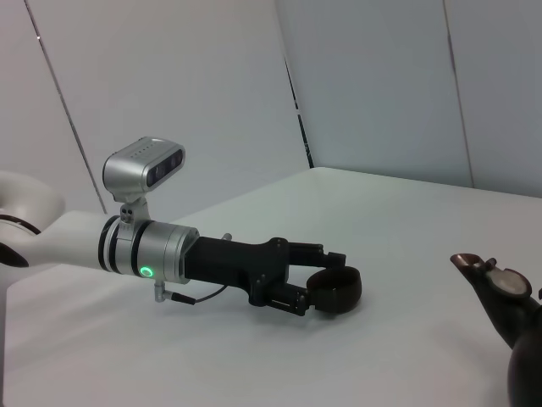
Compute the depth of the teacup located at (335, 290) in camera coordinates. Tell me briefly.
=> It's about 465 mm away.
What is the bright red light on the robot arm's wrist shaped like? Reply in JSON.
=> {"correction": "the light is green, not red", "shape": "ring"}
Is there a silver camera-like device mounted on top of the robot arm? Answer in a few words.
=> Yes, there is.
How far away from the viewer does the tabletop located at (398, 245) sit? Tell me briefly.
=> I'd estimate 582 mm.
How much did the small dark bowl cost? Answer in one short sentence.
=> The photo can't show what the bowl cost.
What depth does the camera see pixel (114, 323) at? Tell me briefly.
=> Roughly 573 mm.
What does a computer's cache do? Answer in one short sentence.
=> A cache keeps frequently used data close at hand so it can be reached faster.
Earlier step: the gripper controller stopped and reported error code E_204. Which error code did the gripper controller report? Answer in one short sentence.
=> The gripper controller reported error code E_204.
